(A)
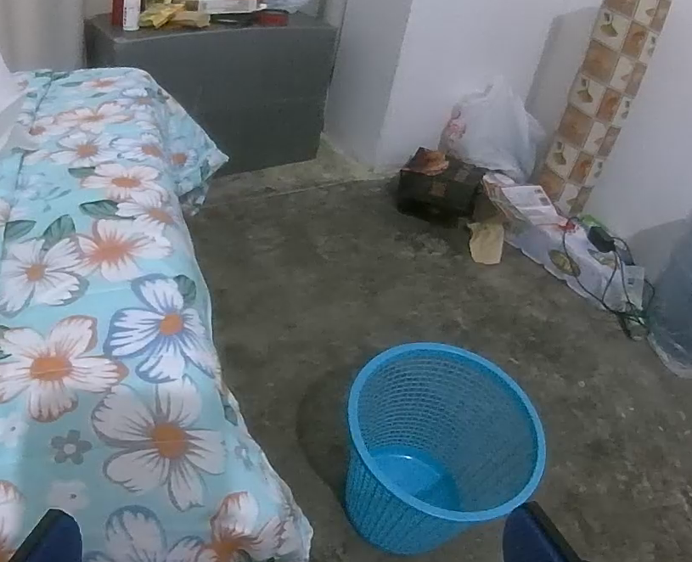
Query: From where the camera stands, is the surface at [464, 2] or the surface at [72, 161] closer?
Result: the surface at [72, 161]
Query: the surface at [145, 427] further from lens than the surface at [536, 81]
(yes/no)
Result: no
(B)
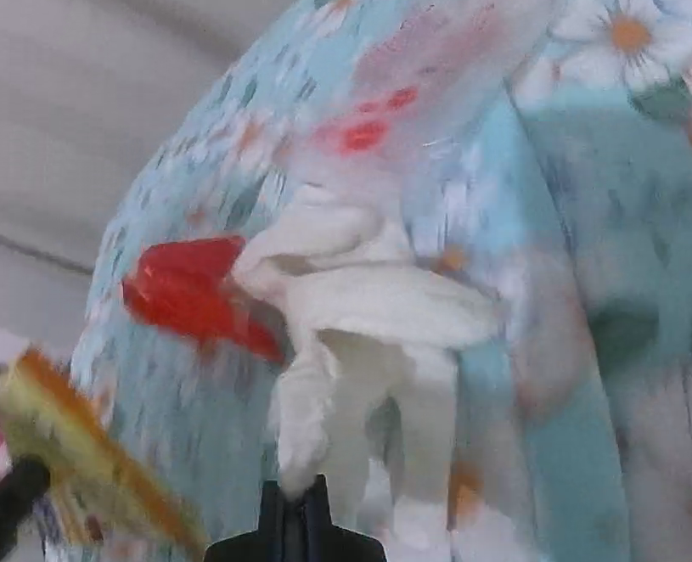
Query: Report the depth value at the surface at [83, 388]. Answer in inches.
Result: 17.6 inches
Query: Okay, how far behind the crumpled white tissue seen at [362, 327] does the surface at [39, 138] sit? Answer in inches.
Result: 37.1 inches
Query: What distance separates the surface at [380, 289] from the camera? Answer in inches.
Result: 6.3 inches
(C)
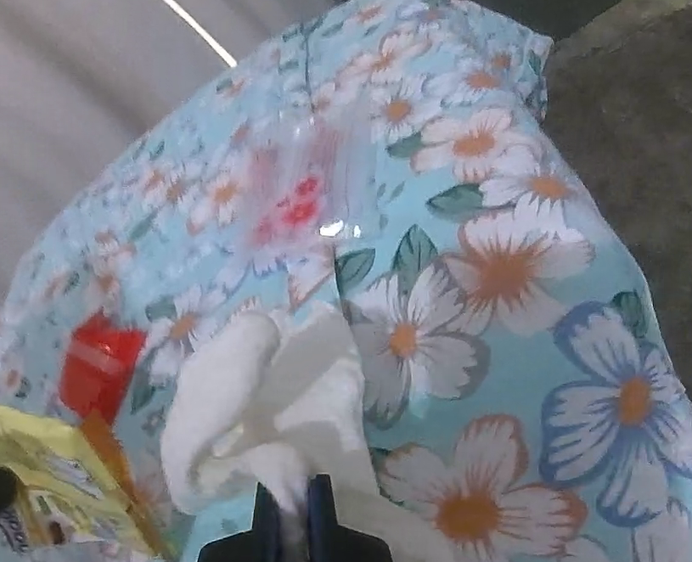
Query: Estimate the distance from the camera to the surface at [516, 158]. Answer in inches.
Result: 9.6 inches
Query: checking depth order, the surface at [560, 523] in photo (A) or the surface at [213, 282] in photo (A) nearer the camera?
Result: the surface at [560, 523] in photo (A)
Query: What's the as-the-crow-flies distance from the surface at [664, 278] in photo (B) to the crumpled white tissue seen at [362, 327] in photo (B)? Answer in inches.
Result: 3.6 inches
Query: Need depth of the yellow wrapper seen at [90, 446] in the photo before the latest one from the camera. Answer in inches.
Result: 6.8 inches
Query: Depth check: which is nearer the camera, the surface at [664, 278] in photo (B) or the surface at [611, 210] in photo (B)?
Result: the surface at [664, 278] in photo (B)
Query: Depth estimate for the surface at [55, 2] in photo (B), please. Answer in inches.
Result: 34.5 inches
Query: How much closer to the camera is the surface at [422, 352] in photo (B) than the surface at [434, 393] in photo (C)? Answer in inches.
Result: 1.4 inches
